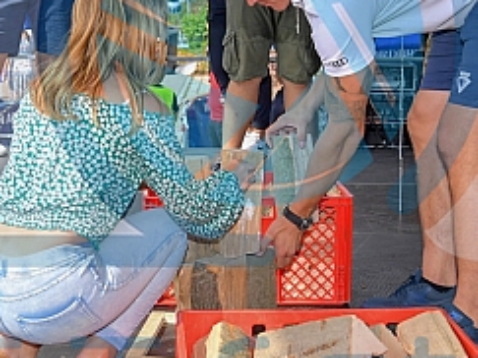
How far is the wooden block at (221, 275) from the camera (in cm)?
323.8
